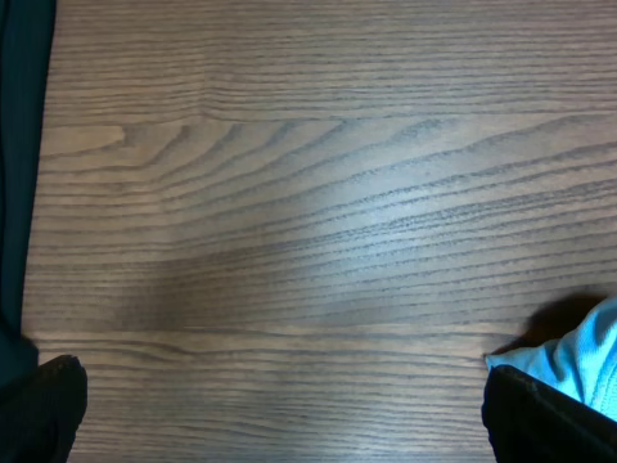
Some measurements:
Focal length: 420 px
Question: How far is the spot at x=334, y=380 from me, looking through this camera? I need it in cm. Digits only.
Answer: 24.1

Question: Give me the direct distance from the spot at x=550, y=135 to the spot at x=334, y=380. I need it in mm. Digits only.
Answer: 189

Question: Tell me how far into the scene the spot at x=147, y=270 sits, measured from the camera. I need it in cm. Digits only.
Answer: 24.2

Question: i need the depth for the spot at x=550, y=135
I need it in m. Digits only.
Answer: 0.248

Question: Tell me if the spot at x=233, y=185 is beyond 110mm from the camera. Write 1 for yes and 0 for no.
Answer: 1

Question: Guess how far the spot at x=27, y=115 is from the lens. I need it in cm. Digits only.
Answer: 23.9

